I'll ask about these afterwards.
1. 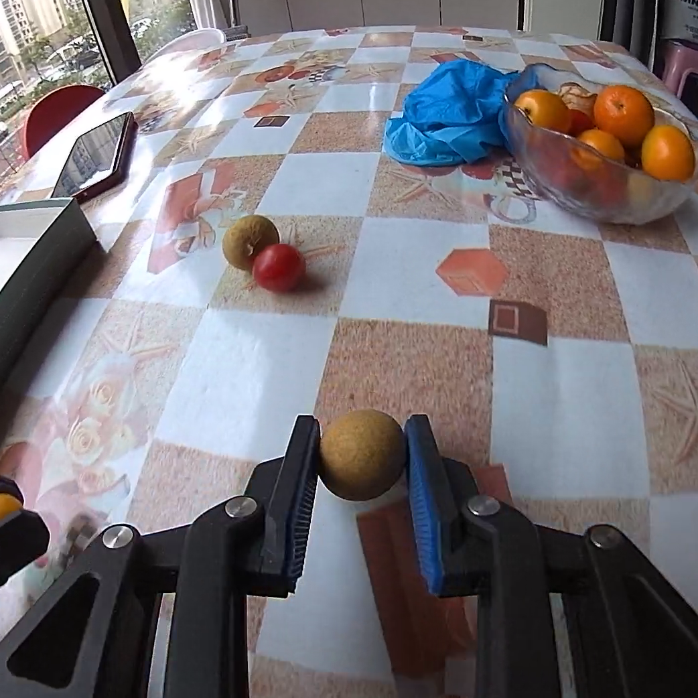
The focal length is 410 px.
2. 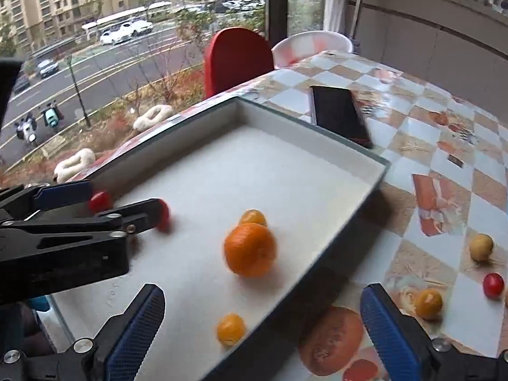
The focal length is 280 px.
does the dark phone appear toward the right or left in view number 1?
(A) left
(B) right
A

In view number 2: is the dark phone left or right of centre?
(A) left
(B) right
B

